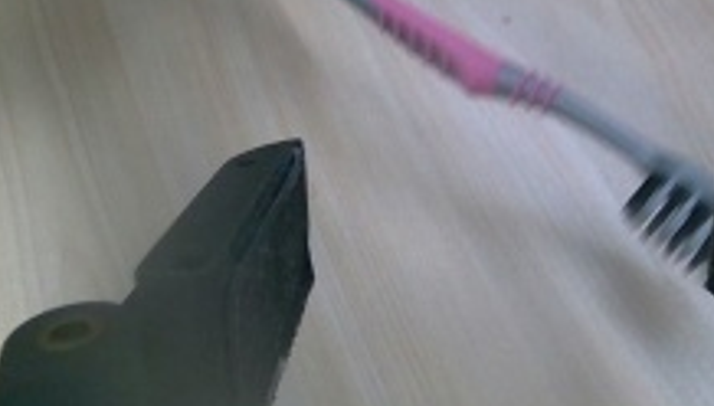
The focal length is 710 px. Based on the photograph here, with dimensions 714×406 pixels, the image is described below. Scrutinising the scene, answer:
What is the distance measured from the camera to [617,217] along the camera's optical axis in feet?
0.659

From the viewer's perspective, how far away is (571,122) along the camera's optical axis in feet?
0.692

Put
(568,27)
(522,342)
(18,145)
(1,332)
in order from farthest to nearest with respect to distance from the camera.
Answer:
(18,145), (1,332), (568,27), (522,342)

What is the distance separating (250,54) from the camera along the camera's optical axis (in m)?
0.254

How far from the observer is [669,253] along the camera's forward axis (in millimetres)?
193

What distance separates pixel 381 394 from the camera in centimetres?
20.5

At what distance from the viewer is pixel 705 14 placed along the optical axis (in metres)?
0.211

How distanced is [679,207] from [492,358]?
67 mm

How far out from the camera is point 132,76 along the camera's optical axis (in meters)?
0.265

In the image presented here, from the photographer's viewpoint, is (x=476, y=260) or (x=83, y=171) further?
(x=83, y=171)

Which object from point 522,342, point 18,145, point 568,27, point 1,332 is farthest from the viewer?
point 18,145

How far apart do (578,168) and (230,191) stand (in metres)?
0.145

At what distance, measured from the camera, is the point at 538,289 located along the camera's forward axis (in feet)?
0.660

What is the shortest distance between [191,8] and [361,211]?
0.107m

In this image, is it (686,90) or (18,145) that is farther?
(18,145)

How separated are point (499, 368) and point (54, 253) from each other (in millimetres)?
149

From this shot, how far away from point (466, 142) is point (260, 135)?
0.070m

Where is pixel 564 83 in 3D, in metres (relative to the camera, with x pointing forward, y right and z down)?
(0.218, 0.066, -0.038)

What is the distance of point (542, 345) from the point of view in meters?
0.196

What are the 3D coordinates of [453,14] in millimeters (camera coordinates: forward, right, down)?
(236, 33, -64)

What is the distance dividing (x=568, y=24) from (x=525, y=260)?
0.080m

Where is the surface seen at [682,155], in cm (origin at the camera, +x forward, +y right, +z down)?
(20.0, 9.7, -1.4)

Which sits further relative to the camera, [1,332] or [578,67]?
[1,332]
